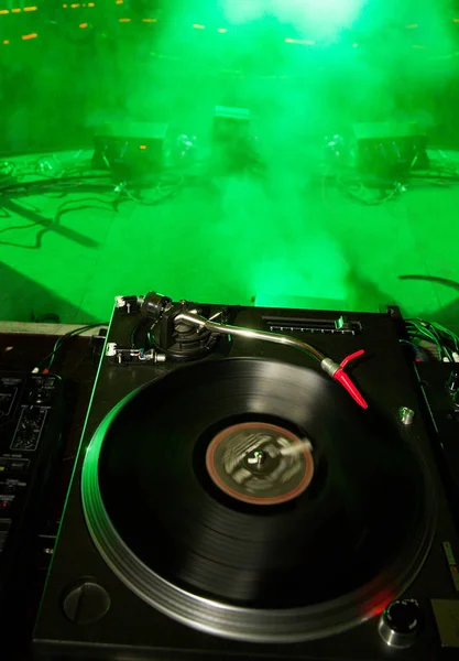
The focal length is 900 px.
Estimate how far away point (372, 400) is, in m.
0.929
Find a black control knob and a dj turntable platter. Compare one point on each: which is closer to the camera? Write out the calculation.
Black control knob: at (401, 622), depth ~ 72.5 cm
Dj turntable platter: at (257, 501), depth ~ 86.4 cm
Comparison: 72.5 < 86.4
Closer to the camera: black control knob
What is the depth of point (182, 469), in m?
0.878
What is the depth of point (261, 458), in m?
0.908
